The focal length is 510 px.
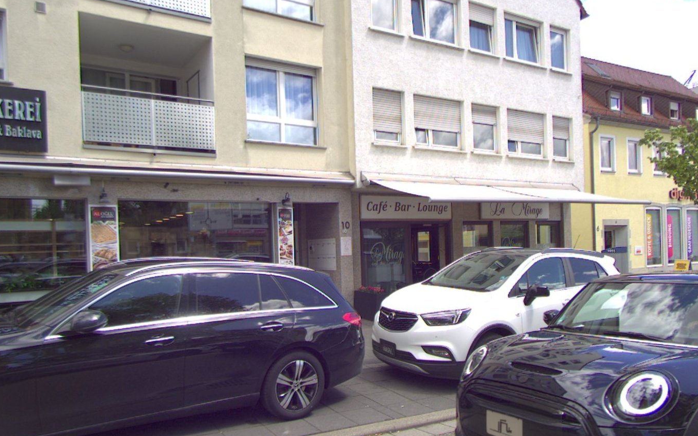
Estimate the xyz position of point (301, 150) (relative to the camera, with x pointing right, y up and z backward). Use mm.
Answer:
(-1067, 1447, -11494)

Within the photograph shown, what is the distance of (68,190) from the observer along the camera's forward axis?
8.79 m

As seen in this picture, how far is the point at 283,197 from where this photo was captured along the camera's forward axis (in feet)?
36.3

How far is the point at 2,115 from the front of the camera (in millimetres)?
8200

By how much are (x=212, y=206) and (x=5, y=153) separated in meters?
17.8

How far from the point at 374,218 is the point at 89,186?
21.7 feet

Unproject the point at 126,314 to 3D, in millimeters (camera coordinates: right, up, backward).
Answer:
(-2412, -1005, -5374)

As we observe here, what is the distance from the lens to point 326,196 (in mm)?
11804

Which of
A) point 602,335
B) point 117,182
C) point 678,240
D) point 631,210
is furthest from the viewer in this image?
point 678,240

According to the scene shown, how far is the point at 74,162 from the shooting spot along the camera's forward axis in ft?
28.6

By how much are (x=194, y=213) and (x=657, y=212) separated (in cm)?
2339

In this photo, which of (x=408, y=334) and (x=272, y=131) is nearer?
(x=408, y=334)

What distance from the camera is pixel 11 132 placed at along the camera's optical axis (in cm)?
827

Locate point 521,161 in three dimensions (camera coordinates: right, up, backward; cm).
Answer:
(499, 157, -1510)

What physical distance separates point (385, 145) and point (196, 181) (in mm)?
4671

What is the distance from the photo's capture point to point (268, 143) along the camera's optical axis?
11.0m

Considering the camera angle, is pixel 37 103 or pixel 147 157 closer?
pixel 37 103

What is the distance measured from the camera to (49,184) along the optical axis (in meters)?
8.61

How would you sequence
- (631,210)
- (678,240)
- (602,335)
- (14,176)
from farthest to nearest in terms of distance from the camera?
(678,240) > (631,210) > (14,176) > (602,335)

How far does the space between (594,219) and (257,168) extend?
18195 mm

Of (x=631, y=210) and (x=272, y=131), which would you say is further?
(x=631, y=210)

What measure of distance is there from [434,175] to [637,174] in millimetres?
16717

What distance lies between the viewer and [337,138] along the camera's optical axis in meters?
12.1
